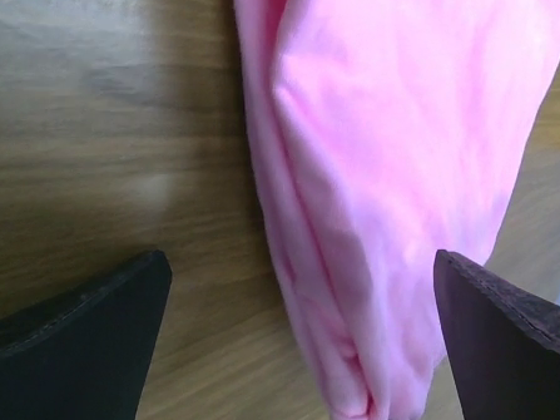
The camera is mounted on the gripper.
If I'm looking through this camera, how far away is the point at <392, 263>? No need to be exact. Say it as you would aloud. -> seventeen centimetres
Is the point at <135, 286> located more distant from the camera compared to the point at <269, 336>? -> no
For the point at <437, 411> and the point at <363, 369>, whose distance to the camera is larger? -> the point at <437, 411>
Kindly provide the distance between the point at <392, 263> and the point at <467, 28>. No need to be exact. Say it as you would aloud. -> ten centimetres
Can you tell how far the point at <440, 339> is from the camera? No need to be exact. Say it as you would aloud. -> twenty-one centimetres
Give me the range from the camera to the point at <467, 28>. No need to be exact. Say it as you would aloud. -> nineteen centimetres
